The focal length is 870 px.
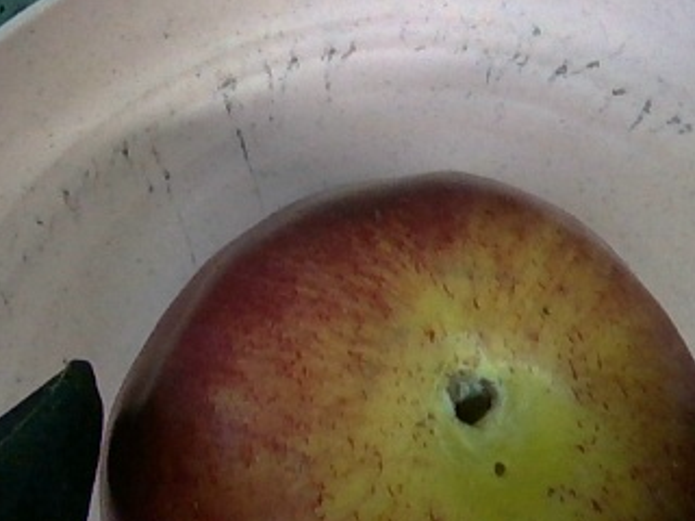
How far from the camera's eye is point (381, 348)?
0.294ft

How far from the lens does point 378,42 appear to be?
17.4 cm

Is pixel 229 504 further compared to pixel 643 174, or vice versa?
pixel 643 174

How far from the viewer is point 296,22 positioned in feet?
0.554

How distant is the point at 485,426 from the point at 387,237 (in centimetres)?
2.2

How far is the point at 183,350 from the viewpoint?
9.6cm

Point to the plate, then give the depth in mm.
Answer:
(322,9), 169 mm

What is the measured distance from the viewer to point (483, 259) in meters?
0.094

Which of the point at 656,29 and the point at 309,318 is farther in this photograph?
the point at 656,29

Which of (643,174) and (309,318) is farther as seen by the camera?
(643,174)

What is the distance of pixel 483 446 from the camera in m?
0.088

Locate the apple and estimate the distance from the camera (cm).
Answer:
[409,443], 8.6 cm

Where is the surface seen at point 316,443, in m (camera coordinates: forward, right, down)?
(0.086, -0.003, 0.018)

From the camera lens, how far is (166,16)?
0.160 meters

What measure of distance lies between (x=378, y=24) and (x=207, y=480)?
4.38 inches

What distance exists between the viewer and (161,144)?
6.54 inches

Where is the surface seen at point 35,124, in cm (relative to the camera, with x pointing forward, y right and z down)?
(15.4, -5.6, -2.4)
